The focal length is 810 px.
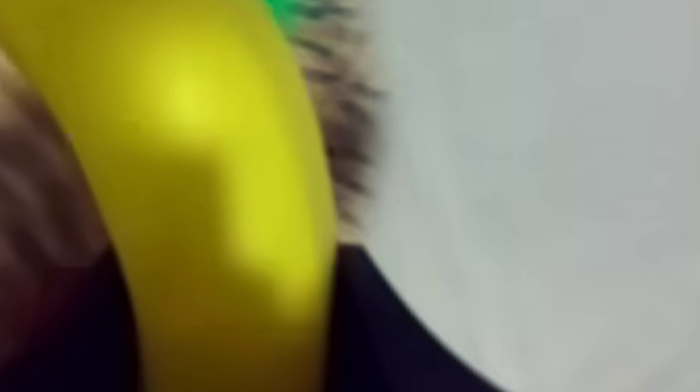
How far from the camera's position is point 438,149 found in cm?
32.5

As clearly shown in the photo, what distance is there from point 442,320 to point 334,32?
0.128 meters

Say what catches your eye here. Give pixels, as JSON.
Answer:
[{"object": "banana", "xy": [163, 130]}]

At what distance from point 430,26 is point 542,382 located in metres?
0.170

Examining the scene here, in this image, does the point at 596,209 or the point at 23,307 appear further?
the point at 596,209

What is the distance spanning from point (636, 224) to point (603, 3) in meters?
0.104

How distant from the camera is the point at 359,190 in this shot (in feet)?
0.992

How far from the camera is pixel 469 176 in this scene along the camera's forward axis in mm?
332

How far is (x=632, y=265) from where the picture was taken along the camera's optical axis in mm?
372

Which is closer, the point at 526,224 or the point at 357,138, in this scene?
the point at 357,138

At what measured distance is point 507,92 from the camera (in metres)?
0.333

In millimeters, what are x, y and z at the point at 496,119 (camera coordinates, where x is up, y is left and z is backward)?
(31, -61, -333)

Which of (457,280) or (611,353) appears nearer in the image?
(457,280)

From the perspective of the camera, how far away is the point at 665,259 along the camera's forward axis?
0.380 metres

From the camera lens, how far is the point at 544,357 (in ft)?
1.179

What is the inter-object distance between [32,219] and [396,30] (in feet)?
0.508

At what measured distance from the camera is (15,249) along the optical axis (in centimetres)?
26.8

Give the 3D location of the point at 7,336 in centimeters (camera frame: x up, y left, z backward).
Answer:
(-5.2, 12.2, -27.0)
